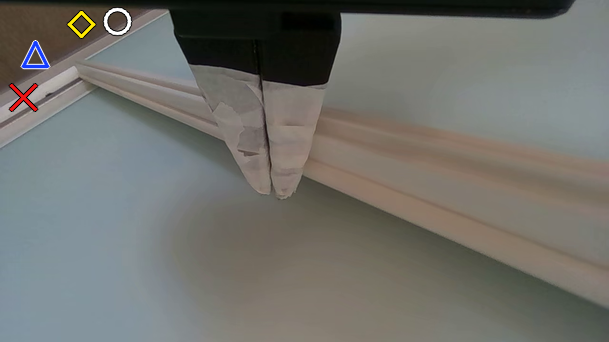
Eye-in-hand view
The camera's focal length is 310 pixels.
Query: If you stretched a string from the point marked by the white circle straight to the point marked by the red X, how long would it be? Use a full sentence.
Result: The straight-line distance between the point marked by the white circle and the point marked by the red X is 0.232 m.
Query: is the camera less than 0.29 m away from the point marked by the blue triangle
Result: no
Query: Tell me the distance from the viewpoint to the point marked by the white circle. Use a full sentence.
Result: The z-distance from the camera to the point marked by the white circle is 0.604 m.
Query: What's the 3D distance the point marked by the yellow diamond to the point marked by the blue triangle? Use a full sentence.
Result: Between the point marked by the yellow diamond and the point marked by the blue triangle, the distance is 0.097 m.
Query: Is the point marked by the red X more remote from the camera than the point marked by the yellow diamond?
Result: no
